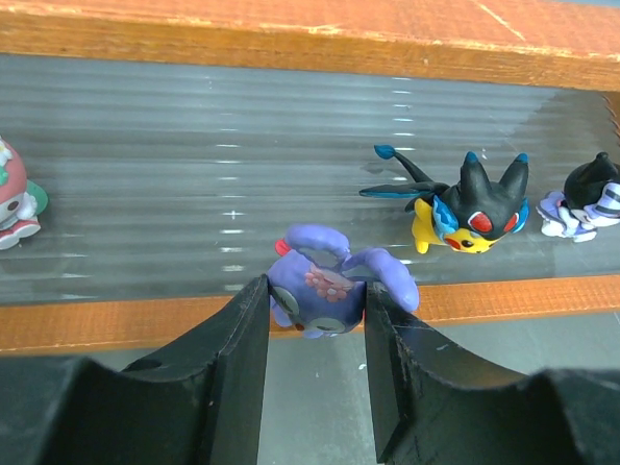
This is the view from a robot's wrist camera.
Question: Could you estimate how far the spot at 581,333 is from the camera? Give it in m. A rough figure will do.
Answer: 0.24 m

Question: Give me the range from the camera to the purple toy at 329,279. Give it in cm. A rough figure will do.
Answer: 13 cm

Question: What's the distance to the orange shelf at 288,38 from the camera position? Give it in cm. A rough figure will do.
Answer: 7 cm

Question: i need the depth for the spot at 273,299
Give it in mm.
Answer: 141 mm

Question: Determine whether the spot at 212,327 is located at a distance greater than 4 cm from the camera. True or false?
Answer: True

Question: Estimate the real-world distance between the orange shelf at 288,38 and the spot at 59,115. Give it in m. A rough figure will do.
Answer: 0.20 m

